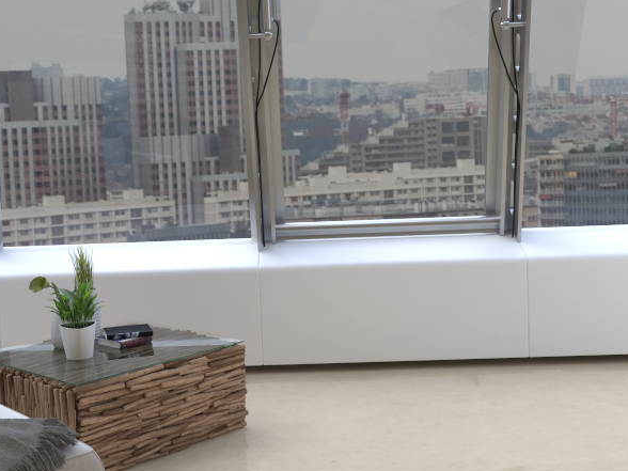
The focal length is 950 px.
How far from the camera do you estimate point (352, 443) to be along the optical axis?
4.33 m

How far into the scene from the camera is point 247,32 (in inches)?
203

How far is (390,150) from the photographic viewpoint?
5778 millimetres

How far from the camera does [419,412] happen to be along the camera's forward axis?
475 centimetres

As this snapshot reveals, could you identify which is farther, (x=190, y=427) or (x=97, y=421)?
(x=190, y=427)

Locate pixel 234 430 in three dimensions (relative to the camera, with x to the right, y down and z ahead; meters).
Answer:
(-0.38, 0.93, 4.56)

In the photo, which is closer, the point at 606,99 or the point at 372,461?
the point at 372,461

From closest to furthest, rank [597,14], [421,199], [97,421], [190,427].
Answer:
[97,421] < [190,427] < [597,14] < [421,199]

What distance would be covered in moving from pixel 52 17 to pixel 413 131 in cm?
224

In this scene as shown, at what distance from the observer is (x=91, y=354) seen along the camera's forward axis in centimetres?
433

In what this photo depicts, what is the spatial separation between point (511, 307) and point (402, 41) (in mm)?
1665

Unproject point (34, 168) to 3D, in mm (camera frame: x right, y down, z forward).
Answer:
(-1732, -417, 5803)

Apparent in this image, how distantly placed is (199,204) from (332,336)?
120 cm

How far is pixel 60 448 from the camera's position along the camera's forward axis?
10.1 ft

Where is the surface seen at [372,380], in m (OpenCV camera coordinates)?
(0.32, 0.81, 5.36)

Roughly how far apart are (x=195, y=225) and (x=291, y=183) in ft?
2.19

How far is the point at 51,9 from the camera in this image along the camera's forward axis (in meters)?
5.42

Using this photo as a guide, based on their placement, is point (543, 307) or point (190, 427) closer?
point (190, 427)

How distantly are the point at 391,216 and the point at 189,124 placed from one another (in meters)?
1.38

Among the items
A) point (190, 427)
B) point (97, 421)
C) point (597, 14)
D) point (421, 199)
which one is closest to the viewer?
point (97, 421)

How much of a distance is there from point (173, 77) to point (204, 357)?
1.96m

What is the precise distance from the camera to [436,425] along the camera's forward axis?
14.9ft

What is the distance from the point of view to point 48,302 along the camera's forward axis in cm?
552
